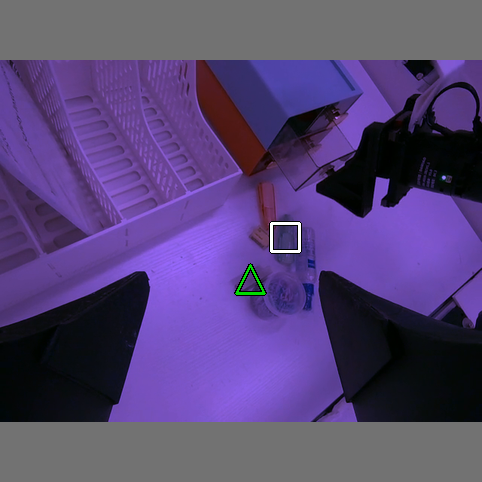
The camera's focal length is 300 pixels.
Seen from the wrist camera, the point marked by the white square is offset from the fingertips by 7.4 cm to the right.
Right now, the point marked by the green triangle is 27.1 cm from the gripper tips.
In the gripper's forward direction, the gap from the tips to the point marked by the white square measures 22.2 cm.
